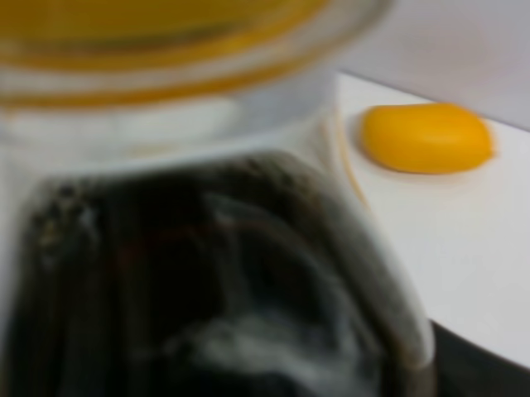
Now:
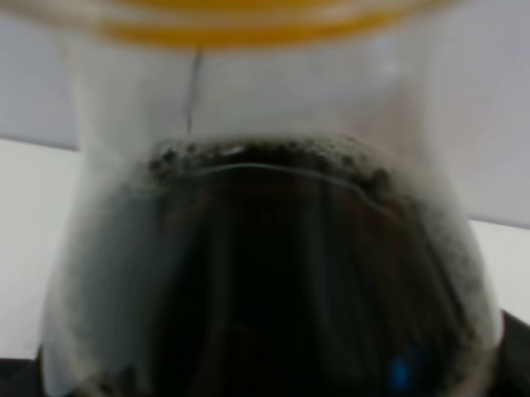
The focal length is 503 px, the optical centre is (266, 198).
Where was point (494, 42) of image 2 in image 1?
out of view
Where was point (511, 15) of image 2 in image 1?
out of view
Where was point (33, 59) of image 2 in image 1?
out of view
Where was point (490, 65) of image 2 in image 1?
out of view
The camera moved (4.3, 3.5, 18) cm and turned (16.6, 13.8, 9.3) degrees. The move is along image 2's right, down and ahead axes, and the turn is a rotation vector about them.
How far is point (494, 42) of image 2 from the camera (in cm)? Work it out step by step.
In image 1: out of view, so can't triangulate
Depth ≈ 29.7 cm
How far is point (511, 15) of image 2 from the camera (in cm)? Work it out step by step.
In image 1: out of view, so can't triangulate
Depth ≈ 28.6 cm
